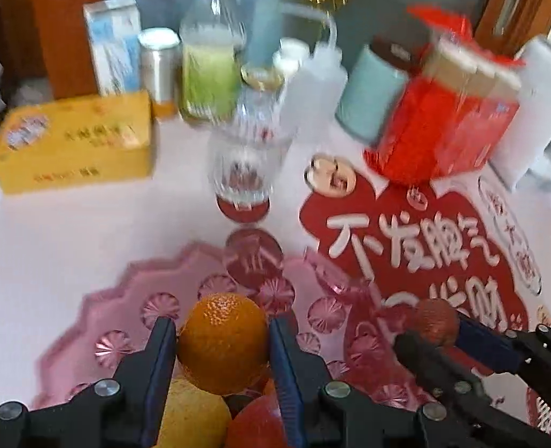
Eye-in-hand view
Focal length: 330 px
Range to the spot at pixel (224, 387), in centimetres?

11 cm

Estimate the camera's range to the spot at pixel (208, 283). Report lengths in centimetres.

23 cm

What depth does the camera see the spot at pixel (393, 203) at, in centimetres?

40 cm

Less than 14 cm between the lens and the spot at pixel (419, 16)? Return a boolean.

False

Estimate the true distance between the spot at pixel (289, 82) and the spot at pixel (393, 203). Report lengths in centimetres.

20 cm

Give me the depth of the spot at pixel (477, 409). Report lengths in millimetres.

95 mm

